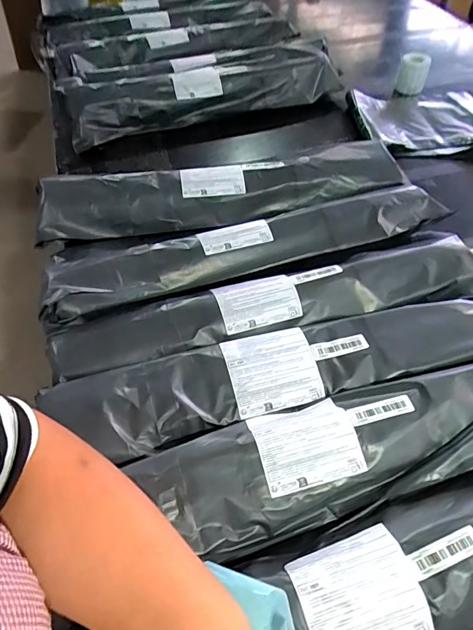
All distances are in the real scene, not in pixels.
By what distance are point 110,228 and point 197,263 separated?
0.605 feet

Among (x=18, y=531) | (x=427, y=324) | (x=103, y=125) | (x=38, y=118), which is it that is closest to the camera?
(x=18, y=531)

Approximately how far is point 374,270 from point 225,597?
0.416 metres

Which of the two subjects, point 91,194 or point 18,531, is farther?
point 91,194

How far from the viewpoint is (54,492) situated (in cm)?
29.0

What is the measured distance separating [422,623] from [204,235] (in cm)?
48.8

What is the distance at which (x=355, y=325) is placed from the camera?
53.3 cm

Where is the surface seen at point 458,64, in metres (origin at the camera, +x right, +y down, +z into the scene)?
(0.530, -0.599, 1.068)

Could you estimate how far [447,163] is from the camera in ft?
2.870

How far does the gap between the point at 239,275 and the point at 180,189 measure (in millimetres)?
192

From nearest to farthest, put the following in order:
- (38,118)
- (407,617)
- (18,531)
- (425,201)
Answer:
(18,531) → (407,617) → (425,201) → (38,118)

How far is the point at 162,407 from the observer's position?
46.0 centimetres

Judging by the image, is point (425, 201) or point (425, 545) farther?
point (425, 201)

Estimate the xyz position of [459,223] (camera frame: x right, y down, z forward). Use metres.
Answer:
(0.400, -0.164, 0.796)

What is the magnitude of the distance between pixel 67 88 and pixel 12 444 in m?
0.787

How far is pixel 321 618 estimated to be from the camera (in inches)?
13.53

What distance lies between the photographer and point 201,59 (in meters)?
0.898

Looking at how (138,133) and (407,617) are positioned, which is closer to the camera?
(407,617)

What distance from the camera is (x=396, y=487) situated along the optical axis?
0.432 meters

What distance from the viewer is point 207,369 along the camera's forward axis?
493 mm

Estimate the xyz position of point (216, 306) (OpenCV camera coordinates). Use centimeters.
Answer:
(-2.4, -1.1, 53.9)

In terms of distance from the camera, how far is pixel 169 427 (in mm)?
453

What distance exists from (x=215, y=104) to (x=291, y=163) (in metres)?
0.286
